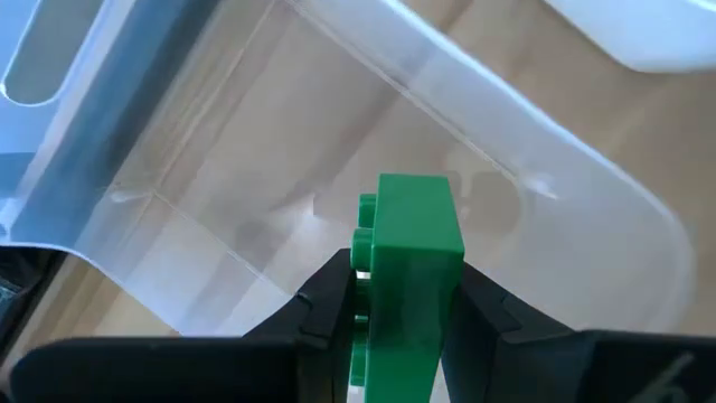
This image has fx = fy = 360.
further back: the green block at pixel (411, 252) or the spot at pixel (243, 297): spot at pixel (243, 297)
closer one (the spot at pixel (54, 39), the spot at pixel (45, 166)): spot at pixel (54, 39)
the spot at pixel (167, 44) depth estimate (mm): 161
the spot at pixel (449, 27) depth (mm): 156
